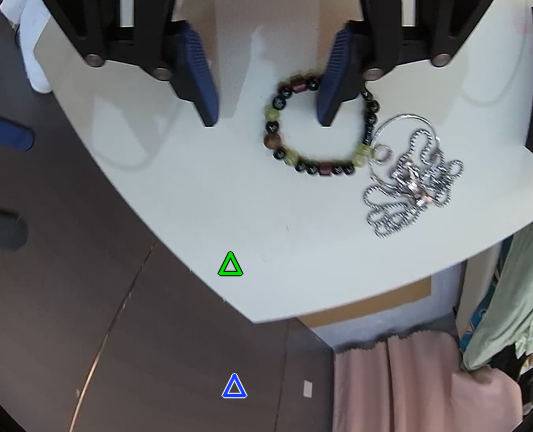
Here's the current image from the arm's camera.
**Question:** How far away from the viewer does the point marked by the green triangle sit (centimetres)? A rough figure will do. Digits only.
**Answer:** 20

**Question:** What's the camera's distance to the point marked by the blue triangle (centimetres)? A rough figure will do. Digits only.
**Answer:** 62

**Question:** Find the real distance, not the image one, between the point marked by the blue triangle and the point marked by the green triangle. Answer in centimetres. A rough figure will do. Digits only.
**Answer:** 66

